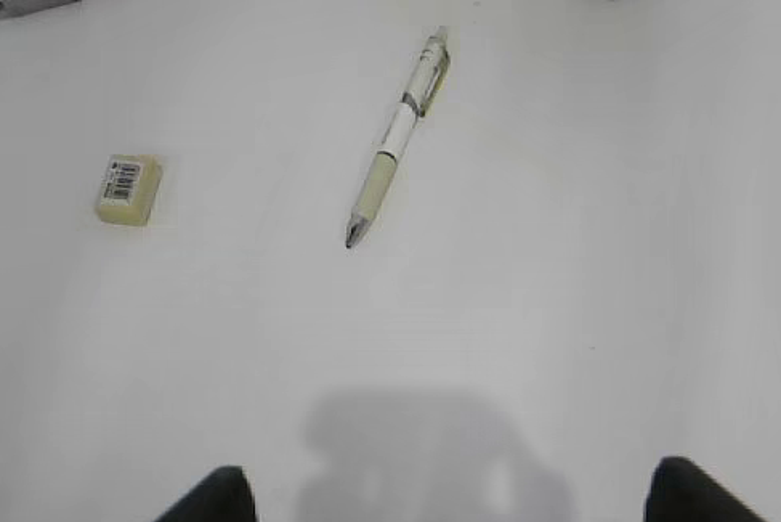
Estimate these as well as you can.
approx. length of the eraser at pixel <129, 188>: 0.034 metres.
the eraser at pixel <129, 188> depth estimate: 0.367 metres.
